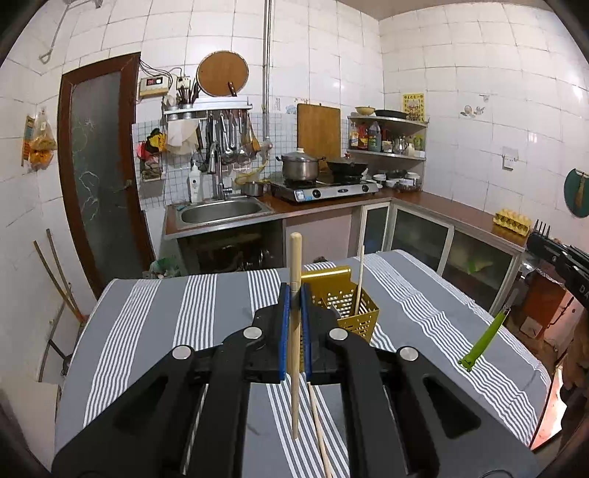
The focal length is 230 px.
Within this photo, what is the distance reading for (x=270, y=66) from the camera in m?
1.354

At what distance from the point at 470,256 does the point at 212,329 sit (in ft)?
4.870

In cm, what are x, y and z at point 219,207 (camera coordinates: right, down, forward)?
(-44.2, -16.7, 129.6)

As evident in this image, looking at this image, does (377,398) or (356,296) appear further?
(356,296)

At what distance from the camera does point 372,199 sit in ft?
4.935

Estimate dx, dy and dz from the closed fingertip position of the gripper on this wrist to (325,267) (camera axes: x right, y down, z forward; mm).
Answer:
(95, 63, 546)

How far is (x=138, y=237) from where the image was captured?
1348mm

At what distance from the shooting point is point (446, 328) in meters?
0.411

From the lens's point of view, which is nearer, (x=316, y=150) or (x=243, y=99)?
(x=243, y=99)

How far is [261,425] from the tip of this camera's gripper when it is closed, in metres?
0.288

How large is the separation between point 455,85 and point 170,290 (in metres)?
2.343

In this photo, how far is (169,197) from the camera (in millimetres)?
1367

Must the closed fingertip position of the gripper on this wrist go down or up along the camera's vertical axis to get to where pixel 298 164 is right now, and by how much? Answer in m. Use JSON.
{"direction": "up", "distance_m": 0.472}

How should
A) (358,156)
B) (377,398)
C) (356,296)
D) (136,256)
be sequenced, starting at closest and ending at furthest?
(377,398) < (356,296) < (136,256) < (358,156)

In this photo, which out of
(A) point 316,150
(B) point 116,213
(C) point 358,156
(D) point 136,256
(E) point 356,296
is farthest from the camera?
(C) point 358,156

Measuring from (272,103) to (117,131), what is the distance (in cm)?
113.7

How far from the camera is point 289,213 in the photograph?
119.9 cm

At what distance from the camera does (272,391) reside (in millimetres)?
315

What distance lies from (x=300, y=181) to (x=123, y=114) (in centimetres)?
131.1

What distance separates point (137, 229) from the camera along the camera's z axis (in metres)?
1.326

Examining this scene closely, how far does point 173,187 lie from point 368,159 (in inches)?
69.37

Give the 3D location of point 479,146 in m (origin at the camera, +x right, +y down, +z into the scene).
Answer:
(1.494, -0.718, 1.262)

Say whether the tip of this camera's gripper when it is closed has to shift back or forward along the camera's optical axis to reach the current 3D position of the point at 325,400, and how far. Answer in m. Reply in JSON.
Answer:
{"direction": "forward", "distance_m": 0.169}

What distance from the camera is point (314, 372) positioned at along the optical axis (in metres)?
0.061

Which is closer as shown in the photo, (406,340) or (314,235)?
(406,340)

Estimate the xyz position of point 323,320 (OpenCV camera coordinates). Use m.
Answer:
(0.012, 0.033, 0.084)

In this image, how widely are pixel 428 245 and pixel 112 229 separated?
7.418ft
